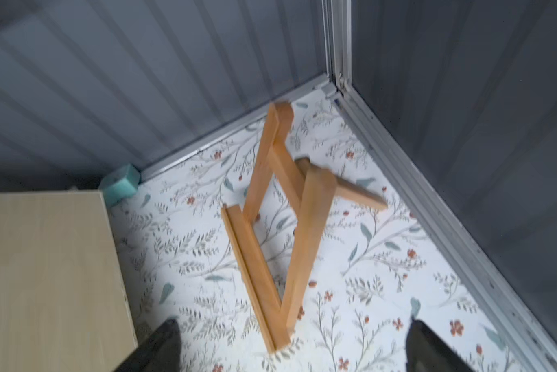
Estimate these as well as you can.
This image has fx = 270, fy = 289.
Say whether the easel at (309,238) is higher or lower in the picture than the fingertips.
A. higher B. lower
A

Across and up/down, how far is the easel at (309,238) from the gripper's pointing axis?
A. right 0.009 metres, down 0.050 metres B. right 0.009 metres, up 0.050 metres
A

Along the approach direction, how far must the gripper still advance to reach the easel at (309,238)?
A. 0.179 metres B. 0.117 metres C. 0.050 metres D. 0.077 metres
B

